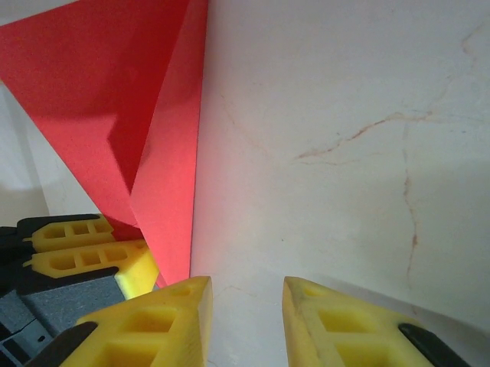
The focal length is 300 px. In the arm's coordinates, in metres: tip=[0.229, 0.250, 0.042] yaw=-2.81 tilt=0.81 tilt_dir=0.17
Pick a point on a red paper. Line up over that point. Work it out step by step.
Red paper: pixel (133, 139)
Where the gripper would land: (309, 251)
Gap right in the picture ~ -0.064 m
Gap up in the picture ~ 0.039 m
Picture right, in the arm's axes = (cos(yaw), sin(yaw)) = (cos(-2.81), sin(-2.81)) = (-0.946, -0.326)
Picture up, in the arm's axes = (-sin(yaw), cos(yaw)) = (0.326, -0.946)
Move = gap right * picture right + gap up * picture up = -0.064 * (-0.946, -0.326) + 0.039 * (0.326, -0.946) = (0.073, -0.016) m
Goal = tip + move = (0.229, 0.250) + (0.073, -0.016) = (0.302, 0.234) m
Distance to move = sqrt(0.073**2 + (-0.016)**2) = 0.075 m
Lined up before moving (within 0.02 m)? 0.075 >= 0.02, so no
